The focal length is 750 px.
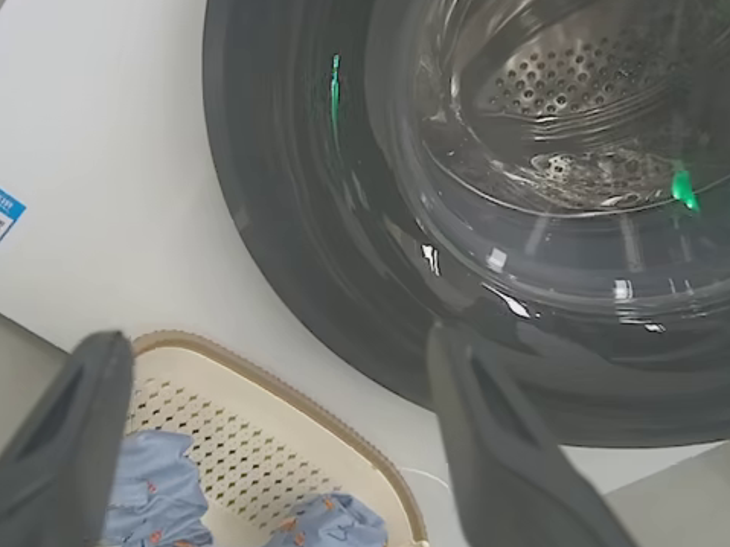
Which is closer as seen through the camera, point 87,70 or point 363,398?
point 87,70

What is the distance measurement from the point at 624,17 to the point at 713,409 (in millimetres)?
255

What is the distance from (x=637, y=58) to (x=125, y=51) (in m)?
0.289

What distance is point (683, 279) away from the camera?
50.1cm

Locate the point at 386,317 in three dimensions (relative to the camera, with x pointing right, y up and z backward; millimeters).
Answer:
(13, -28, -479)

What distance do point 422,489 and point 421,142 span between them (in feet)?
1.099

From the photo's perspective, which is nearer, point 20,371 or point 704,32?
point 704,32

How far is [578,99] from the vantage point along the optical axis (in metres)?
0.455

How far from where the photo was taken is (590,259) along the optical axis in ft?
1.675

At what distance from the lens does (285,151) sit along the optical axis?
405mm

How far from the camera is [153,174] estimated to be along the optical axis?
1.465ft

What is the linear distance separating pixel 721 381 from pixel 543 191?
6.35 inches

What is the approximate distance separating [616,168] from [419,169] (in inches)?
5.03

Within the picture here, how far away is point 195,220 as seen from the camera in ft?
1.541

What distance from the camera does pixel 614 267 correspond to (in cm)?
51.0

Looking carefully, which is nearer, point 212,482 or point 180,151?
point 180,151

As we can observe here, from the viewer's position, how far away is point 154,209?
46.6 centimetres

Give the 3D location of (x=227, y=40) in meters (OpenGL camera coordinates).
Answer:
(-0.067, 0.115, -0.358)

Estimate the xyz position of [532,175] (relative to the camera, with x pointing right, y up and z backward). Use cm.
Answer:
(10.8, 6.3, -49.4)

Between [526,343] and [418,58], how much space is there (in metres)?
0.195

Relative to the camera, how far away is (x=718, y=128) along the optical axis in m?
0.462
